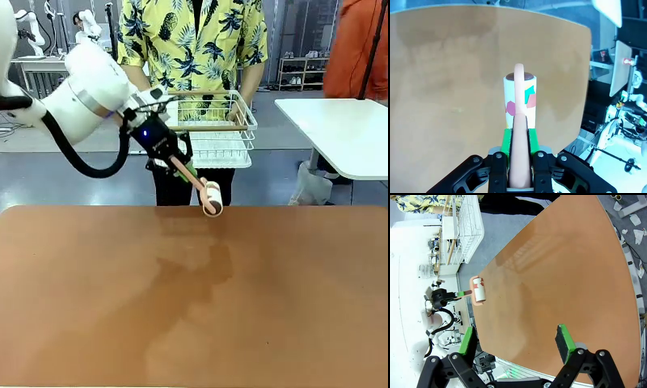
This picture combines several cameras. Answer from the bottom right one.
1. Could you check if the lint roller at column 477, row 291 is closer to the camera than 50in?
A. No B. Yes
B
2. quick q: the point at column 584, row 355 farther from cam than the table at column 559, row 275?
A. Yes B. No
B
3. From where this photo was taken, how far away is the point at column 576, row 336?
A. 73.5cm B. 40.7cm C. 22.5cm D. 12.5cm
B
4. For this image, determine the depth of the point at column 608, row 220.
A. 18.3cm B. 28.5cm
B
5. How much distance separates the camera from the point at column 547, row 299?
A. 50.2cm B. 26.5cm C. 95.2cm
A
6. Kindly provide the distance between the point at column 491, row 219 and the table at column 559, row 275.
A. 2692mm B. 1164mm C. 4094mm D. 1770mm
A
